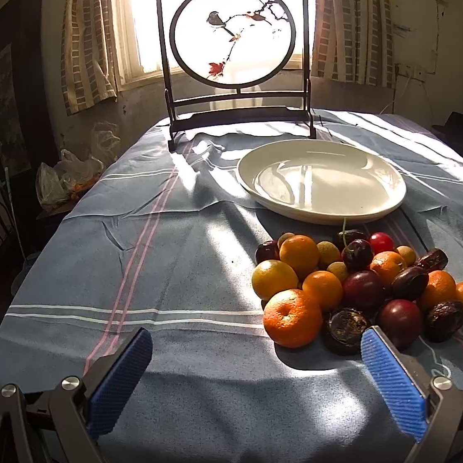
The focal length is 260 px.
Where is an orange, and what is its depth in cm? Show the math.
Location: (292, 316)
Endpoints: (265, 328), (320, 308)
Size in the image = √((320 - 265)² + (328 - 308)²) = 59 px
Real size ≈ 4.4 cm
Depth = focal length · real size / size in the image = 260 · 4.4 / 59 = 19.4 cm
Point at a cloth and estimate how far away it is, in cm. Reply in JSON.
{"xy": [234, 427], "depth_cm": 14.1}
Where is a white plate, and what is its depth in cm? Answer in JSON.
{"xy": [313, 181], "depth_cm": 38.5}
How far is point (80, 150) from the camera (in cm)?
112.2
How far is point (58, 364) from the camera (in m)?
0.170
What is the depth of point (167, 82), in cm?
49.2
